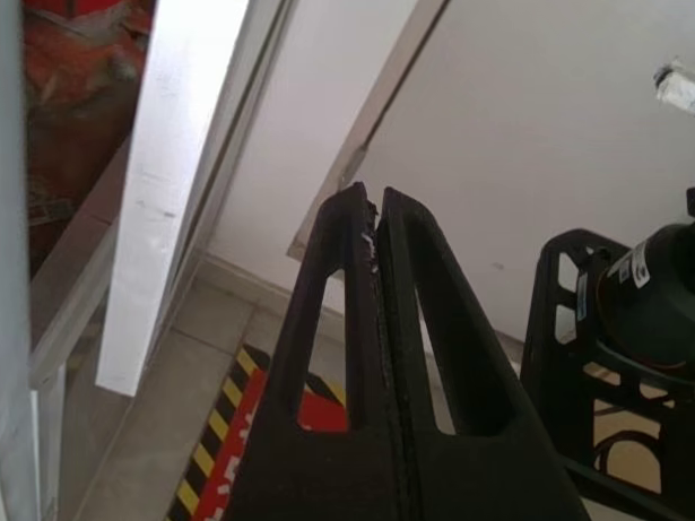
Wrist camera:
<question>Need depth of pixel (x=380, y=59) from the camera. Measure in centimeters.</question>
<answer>Roughly 96.9 cm</answer>
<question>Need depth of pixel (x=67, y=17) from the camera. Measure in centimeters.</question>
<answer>Roughly 41.3 cm</answer>
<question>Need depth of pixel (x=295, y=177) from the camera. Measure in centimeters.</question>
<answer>Roughly 118.4 cm</answer>
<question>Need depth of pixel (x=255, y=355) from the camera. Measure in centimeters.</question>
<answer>Roughly 149.8 cm</answer>
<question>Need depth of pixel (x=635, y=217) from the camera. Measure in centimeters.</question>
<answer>Roughly 113.1 cm</answer>
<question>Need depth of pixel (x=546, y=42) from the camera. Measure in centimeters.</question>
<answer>Roughly 91.2 cm</answer>
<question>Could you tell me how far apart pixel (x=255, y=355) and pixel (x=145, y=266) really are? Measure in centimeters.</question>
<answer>Roughly 121.2 cm</answer>
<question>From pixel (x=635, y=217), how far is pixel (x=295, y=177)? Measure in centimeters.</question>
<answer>Roughly 52.8 cm</answer>
